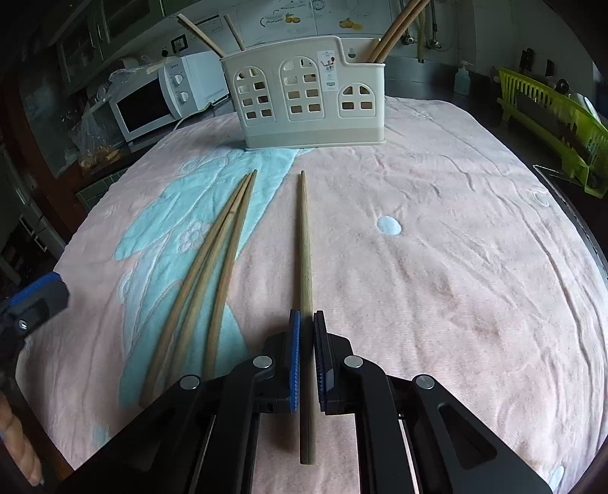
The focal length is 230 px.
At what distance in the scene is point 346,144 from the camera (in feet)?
0.867

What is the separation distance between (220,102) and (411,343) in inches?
40.96

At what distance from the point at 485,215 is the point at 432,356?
144 mm

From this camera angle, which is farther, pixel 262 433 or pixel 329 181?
pixel 329 181

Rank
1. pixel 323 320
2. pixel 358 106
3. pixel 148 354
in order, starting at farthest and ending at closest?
pixel 358 106 → pixel 148 354 → pixel 323 320

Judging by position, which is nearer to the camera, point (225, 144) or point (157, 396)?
point (157, 396)

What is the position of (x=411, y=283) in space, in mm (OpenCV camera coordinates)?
(69, 16, 138)

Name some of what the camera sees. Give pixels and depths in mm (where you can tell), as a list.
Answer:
- white microwave [159, 98]: 591 mm
- cream utensil holder [307, 100]: 229 mm
- pink towel [437, 246]: 152 mm
- single chopstick [304, 246]: 169 mm
- green dish rack [558, 118]

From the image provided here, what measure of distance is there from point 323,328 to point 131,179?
0.463 metres

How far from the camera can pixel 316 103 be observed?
9.06 inches

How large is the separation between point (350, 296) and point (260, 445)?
4.03 inches

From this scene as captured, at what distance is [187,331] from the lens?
0.137m

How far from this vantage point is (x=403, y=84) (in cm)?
66.0

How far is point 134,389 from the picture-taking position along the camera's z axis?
0.115 m

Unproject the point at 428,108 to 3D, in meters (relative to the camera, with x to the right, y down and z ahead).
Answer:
(0.265, -0.317, 0.366)

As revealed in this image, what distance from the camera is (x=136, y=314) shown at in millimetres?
155

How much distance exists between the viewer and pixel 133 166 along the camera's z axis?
41.2cm

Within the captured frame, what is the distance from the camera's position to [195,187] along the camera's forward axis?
0.260 m
